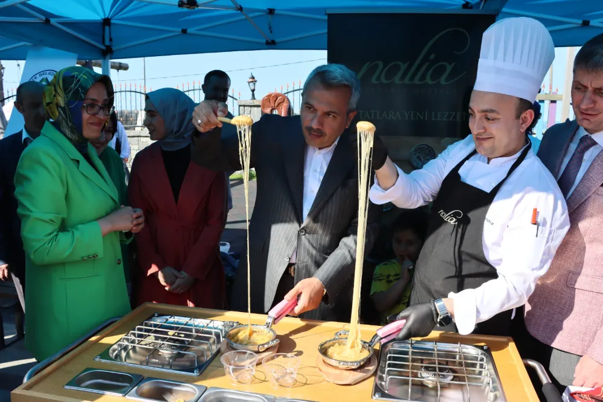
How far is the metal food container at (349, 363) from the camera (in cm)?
147.9
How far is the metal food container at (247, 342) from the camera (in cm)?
158.0
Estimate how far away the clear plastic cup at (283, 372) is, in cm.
142.0
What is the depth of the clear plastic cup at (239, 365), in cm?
138.8
